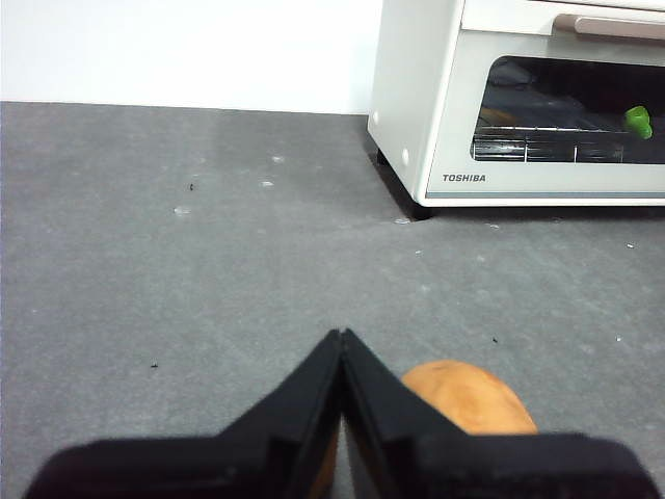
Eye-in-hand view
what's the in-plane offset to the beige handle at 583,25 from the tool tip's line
right: 17.7 centimeters; up: 10.4 centimeters
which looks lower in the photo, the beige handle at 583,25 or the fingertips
the fingertips
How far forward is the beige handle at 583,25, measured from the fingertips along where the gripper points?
27.7 centimeters
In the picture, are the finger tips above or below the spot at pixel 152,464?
above
